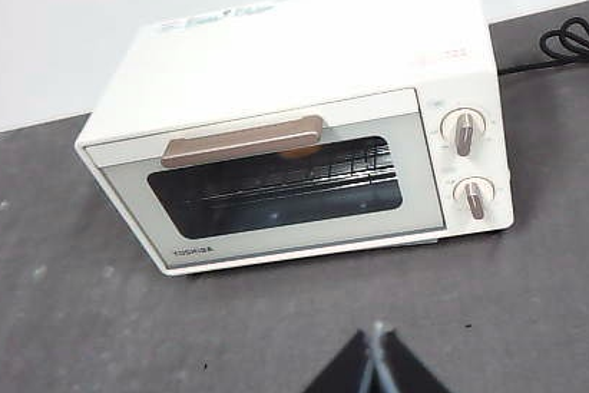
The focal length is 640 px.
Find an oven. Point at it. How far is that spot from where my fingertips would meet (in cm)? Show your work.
Where the fingertips would meet: at (379, 344), depth ~ 13.4 cm
Oven: at (298, 122), depth ~ 51.9 cm
Ahead = object depth - fingertip depth = 51.9 - 13.4 = 38.5 cm
Right of the fingertips ~ -6.5 cm
Down from the fingertips ~ -10.4 cm
Distance = sqrt(ahead**2 + right**2 + down**2) = sqrt(38.5**2 + (-6.5)**2 + (-10.4)**2) = 40.4 cm
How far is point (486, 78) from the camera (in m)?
0.497
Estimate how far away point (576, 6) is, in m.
0.929
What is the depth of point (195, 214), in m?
0.612
